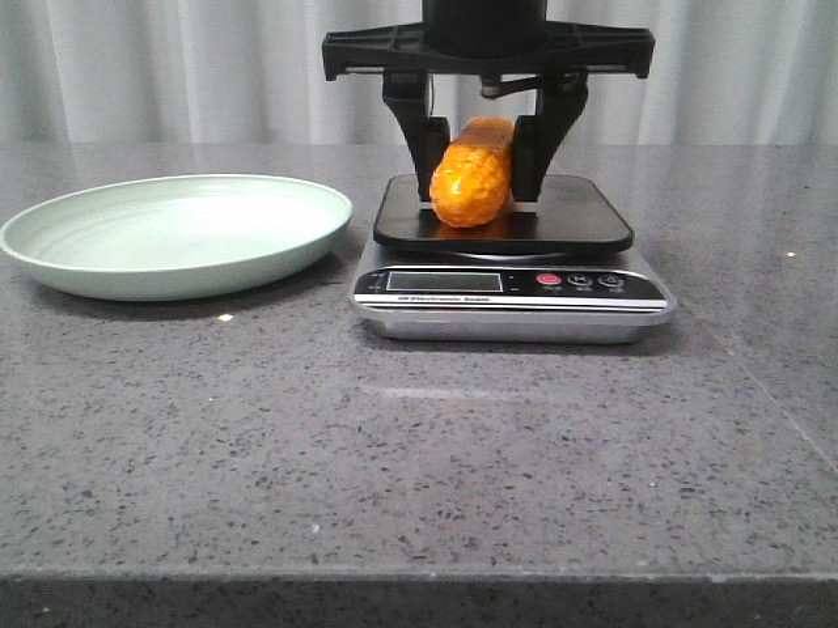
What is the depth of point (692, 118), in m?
0.82
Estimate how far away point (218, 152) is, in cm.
77.0
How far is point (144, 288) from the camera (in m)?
0.31
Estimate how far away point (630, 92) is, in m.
0.80
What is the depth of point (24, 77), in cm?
78.7
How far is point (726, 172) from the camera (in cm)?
82.9
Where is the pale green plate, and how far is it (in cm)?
(108, 242), 42.5 cm
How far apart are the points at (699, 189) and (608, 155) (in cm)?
13.4
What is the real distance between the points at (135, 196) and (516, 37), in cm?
30.0
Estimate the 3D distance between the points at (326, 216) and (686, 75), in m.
0.59
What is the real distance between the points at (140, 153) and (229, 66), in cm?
16.3
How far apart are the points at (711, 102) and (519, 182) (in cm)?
58.0
